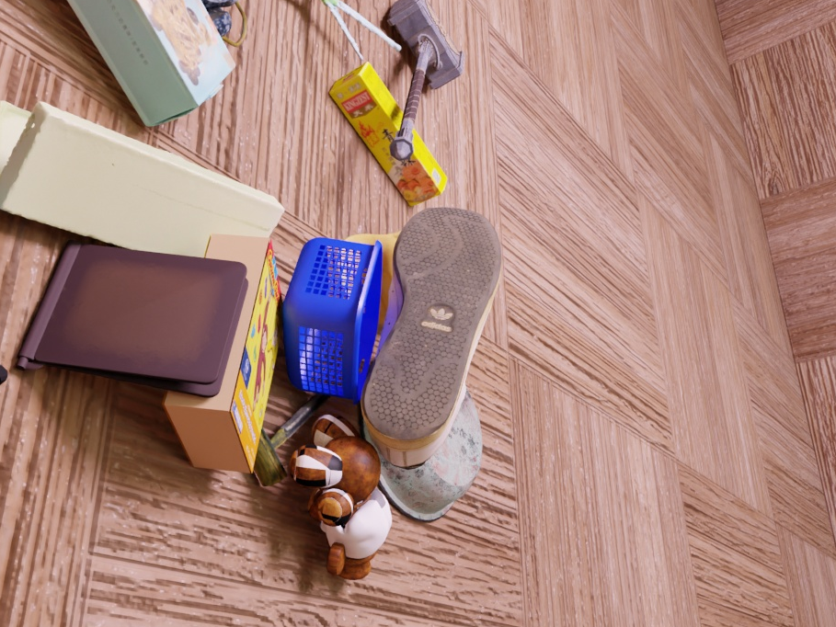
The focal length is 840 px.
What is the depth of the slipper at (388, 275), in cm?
78.5
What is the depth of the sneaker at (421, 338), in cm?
67.7
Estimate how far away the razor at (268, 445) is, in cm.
62.5
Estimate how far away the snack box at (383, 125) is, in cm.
83.0
